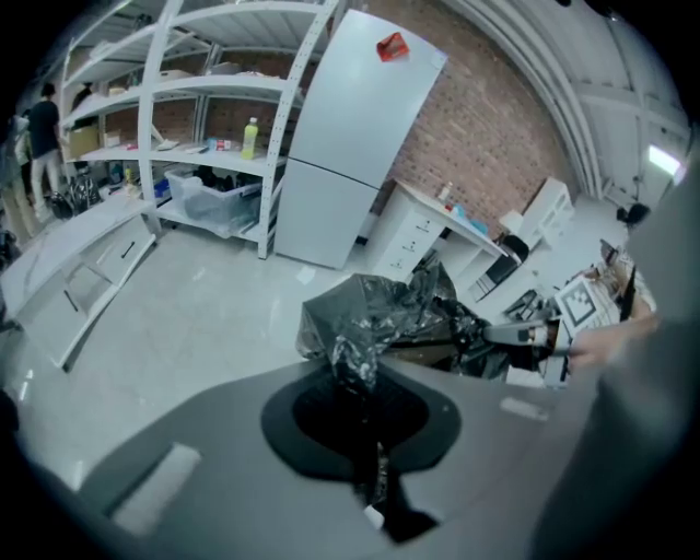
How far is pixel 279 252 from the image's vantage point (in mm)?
1144

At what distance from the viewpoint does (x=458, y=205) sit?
1.650 m

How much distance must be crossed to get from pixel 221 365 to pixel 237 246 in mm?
865

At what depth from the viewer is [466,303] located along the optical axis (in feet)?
6.282

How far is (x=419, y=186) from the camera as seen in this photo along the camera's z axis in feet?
4.924

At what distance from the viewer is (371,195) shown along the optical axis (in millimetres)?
921

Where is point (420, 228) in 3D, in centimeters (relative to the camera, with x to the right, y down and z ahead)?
(46.2, -34.9, 116.2)

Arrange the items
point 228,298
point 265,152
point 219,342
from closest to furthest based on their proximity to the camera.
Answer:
point 219,342
point 228,298
point 265,152

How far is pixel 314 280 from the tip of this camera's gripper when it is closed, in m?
1.111

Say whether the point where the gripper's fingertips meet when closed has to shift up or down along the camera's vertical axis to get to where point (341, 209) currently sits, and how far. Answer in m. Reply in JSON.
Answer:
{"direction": "up", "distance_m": 0.454}

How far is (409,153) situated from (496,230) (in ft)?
5.460

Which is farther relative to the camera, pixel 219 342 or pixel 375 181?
pixel 375 181

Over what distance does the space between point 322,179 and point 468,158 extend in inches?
61.19

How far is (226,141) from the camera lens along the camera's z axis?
0.713m

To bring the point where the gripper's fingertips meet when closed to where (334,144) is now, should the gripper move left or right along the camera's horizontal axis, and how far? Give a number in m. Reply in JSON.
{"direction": "left", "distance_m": 0.131}

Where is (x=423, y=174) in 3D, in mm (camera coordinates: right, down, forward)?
(642, -986, 1417)

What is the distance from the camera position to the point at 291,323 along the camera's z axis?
0.884m

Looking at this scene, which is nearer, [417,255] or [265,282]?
[265,282]

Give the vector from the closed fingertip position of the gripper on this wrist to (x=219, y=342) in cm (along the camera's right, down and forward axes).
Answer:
(-69.1, 28.2, 53.3)

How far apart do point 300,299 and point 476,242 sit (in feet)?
4.921

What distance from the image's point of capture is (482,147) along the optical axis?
1.203m

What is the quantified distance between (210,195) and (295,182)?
47.2cm

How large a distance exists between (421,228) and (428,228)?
0.053 m

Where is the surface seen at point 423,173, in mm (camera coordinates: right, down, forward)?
(640, -994, 1410)

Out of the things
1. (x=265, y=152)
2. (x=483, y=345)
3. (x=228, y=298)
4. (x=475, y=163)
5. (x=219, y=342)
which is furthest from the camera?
(x=475, y=163)

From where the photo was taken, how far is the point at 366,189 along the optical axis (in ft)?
2.943

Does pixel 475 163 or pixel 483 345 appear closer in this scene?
pixel 483 345
